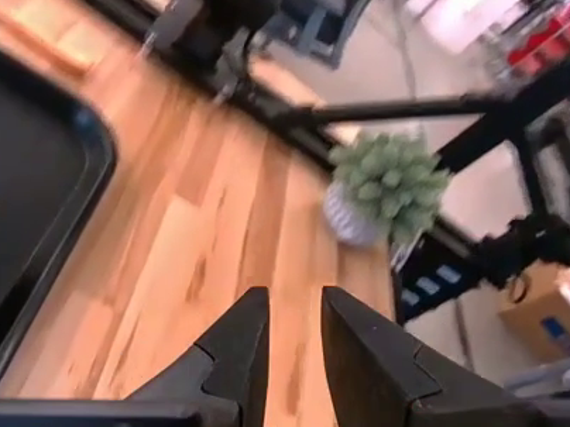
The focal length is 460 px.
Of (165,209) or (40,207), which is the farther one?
(165,209)

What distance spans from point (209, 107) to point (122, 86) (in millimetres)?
121

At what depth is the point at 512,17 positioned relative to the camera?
192.86 inches

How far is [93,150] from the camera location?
0.42m

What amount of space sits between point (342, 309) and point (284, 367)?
36.3 centimetres

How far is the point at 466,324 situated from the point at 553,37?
360.3cm

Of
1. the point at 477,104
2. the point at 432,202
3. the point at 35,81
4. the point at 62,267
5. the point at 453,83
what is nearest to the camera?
the point at 62,267

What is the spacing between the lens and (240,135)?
599mm

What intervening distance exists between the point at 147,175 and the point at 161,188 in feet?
0.06

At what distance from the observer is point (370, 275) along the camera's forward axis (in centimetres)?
61.1

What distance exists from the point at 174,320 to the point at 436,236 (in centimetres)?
51.2

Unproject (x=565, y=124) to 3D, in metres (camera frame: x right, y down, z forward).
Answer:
(0.484, -0.153, 0.821)

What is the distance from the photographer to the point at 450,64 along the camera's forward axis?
4636 millimetres

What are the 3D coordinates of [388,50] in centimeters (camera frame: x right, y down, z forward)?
(79.7, -126.7, 363.3)

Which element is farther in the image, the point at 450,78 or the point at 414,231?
the point at 450,78

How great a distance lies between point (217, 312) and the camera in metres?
0.42

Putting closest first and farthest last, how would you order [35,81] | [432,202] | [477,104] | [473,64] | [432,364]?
[432,364]
[35,81]
[432,202]
[477,104]
[473,64]

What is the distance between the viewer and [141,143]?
47.6 centimetres

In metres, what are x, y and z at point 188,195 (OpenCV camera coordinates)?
(-0.103, -0.019, 0.479)

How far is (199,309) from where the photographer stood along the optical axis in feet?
1.33

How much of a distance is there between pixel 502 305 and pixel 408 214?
9.187ft

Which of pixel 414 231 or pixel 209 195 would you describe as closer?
pixel 209 195

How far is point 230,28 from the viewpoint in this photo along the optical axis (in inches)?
22.03
